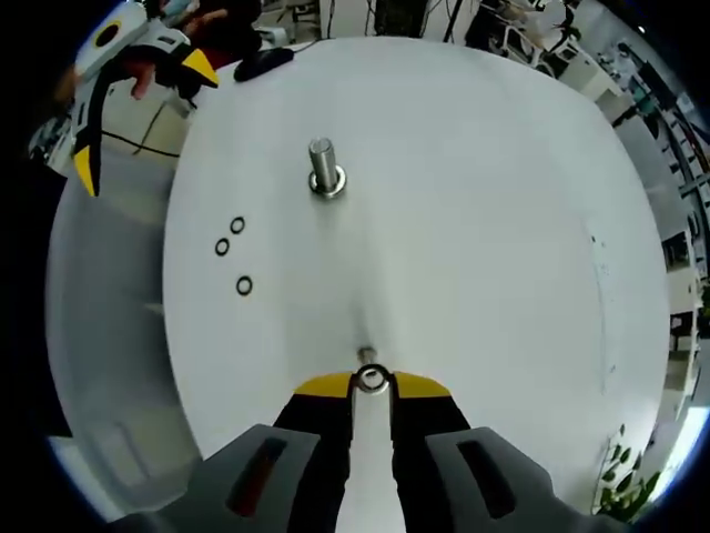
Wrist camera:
**Question:** In the actual world, the small washer at (372, 381) is how far from the surface at (553, 302)?
A. 22.9 cm
B. 14.8 cm
**Answer:** A.

**Question:** camera to the small washer at (372, 381) distance pls
A. 12.4 cm
B. 7.6 cm
C. 32.3 cm
D. 20.0 cm
**Answer:** A.

**Question:** What distance separates the surface at (247, 391) from the camera?
A. 8.3 cm
B. 87.0 cm
C. 18.1 cm
D. 39.7 cm
**Answer:** C.

**Question:** Between the surface at (368, 194) and the surface at (480, 130), what's the distance?
A. 36.5 cm
B. 5.2 cm
C. 10.0 cm
D. 19.1 cm
**Answer:** D.

**Question:** What depth does the camera see the surface at (368, 194) at?
A. 75.6 cm
B. 140.7 cm
C. 40.6 cm
D. 21.8 cm
**Answer:** D.

